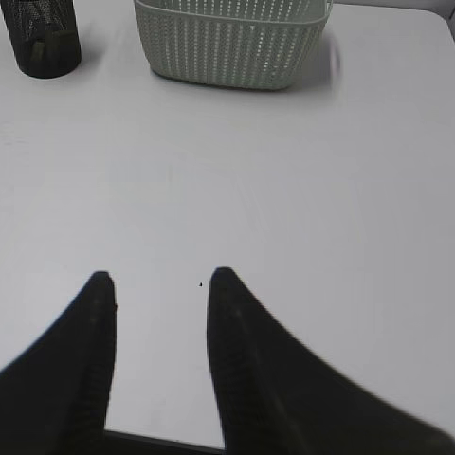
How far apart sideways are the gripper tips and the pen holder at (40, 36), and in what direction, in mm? Left: 122 mm.
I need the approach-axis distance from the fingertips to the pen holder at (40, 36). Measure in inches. 16.9 in.
